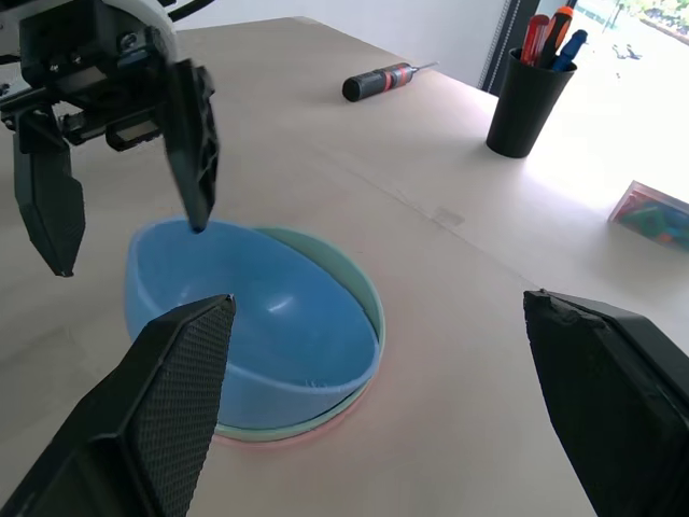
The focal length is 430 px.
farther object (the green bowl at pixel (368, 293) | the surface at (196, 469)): The green bowl at pixel (368, 293)
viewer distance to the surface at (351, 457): 0.25 m
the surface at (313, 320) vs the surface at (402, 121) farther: The surface at (402, 121)
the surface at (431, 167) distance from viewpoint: 0.51 m
